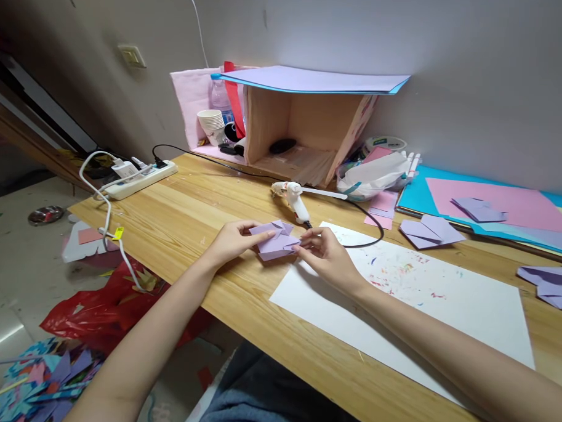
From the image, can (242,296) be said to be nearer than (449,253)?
Yes

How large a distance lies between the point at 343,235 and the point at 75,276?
1419 mm

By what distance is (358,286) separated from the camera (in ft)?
0.883

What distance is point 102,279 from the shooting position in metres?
0.980

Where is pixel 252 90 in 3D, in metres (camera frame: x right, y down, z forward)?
(-0.057, -0.317, 0.373)

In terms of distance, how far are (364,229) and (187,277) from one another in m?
0.323

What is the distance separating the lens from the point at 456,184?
1.554 feet

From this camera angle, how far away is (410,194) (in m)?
0.452

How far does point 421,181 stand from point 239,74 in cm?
48.8

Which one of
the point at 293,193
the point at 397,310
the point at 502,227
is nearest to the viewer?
the point at 397,310

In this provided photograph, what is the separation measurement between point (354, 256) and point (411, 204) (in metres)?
0.201

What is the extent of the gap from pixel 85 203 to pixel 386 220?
2.205 feet

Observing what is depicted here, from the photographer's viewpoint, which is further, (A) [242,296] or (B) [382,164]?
(B) [382,164]

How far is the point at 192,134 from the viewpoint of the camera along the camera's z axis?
54.9cm

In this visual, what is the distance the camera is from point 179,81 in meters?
0.428

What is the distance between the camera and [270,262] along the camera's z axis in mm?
333

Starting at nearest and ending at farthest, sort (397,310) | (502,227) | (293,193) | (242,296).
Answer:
(397,310) → (242,296) → (293,193) → (502,227)

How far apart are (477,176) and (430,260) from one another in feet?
1.023

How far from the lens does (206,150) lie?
0.580 metres

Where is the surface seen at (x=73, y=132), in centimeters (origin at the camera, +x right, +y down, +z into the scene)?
(-157.0, -78.6, 129.2)

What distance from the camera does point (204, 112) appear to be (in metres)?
0.515

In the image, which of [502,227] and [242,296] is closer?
[242,296]

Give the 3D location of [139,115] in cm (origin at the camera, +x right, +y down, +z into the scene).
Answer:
(-75.1, -67.3, 93.4)
